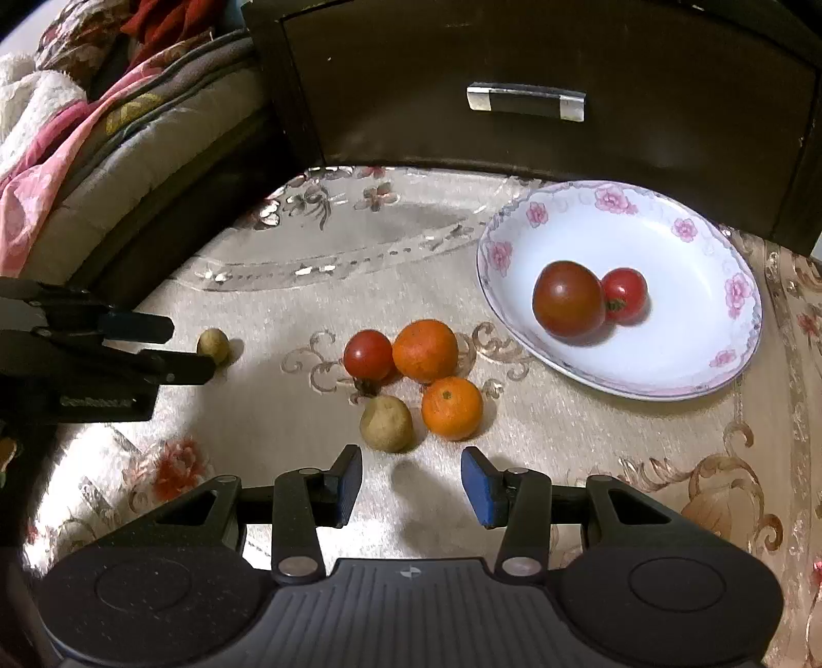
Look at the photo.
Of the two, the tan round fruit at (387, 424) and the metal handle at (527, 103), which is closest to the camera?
tan round fruit
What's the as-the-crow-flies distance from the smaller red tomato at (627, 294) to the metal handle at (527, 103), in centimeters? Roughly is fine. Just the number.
16
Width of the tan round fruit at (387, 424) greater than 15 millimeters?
Yes.
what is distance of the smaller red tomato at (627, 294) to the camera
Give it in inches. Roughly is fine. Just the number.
7
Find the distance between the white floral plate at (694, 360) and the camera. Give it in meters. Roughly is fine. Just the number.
0.17
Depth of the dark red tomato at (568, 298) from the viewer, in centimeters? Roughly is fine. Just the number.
18
